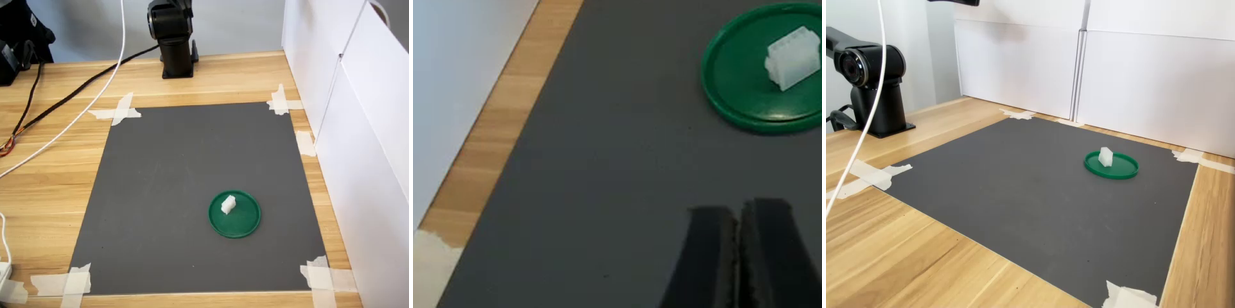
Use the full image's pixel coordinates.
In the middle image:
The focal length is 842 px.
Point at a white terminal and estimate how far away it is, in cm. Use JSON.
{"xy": [793, 57], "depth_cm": 42.5}
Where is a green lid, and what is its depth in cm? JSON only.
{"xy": [733, 87], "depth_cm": 43.7}
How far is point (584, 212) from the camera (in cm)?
40.7
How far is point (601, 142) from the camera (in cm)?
43.6
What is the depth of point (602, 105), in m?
0.454
